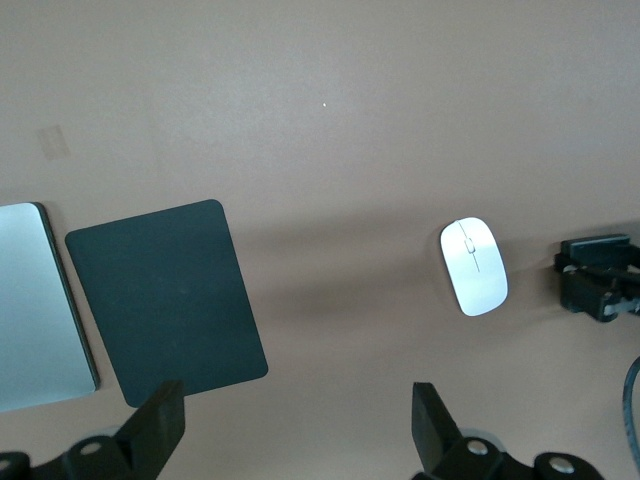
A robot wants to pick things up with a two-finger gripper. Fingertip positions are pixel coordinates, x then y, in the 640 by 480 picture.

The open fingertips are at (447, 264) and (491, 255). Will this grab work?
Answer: No

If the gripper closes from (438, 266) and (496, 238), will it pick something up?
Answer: Yes

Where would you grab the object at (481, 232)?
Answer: [[437, 279], [503, 252]]

